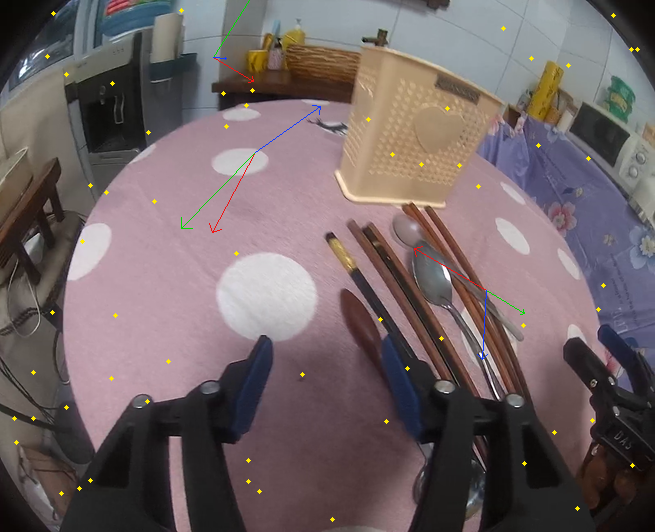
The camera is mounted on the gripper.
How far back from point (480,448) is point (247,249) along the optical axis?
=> Approximately 7.3 centimeters
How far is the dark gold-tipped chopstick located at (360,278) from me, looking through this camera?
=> Approximately 18.5 centimeters
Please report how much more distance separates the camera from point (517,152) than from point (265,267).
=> Approximately 48.7 centimeters
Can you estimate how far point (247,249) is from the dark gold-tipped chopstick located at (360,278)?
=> Approximately 8.9 centimeters
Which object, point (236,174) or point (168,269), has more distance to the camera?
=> Point (236,174)
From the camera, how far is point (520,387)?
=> Approximately 14.7 centimeters
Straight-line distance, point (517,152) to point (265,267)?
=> Approximately 102.1 centimeters
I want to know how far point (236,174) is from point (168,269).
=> Approximately 13.9 centimeters
